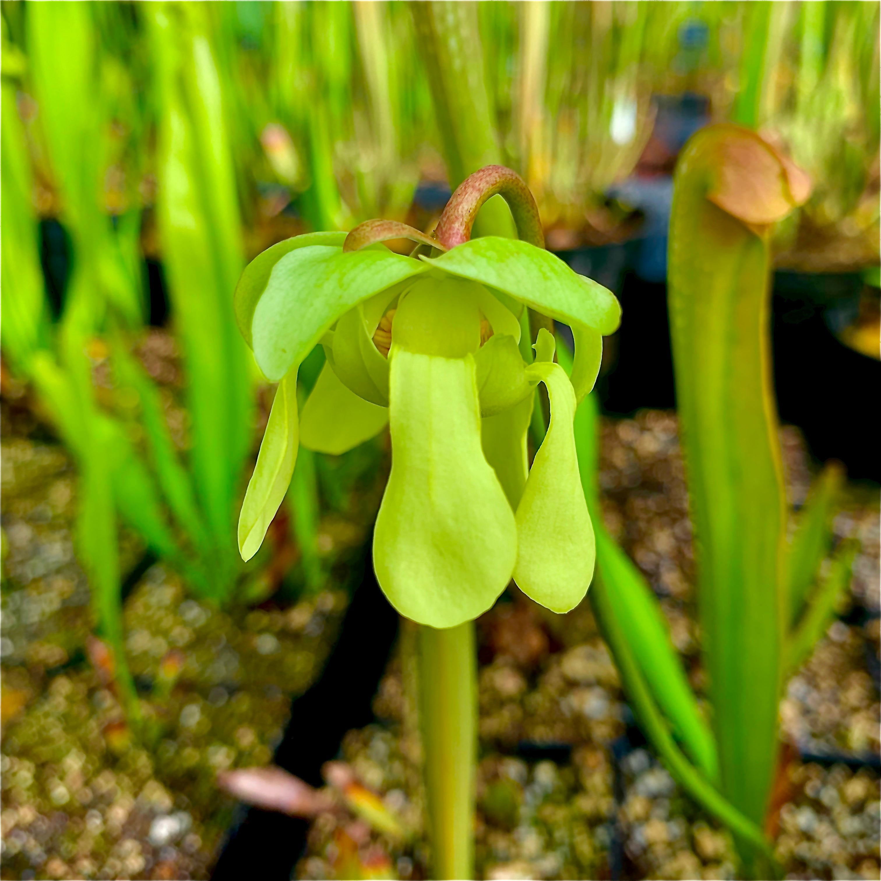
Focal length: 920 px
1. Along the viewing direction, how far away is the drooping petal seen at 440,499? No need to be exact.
11 centimetres.
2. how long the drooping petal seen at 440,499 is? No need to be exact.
3 centimetres.
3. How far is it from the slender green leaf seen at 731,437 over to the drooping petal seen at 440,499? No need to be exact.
9 centimetres.
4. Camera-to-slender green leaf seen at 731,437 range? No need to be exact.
18 centimetres.
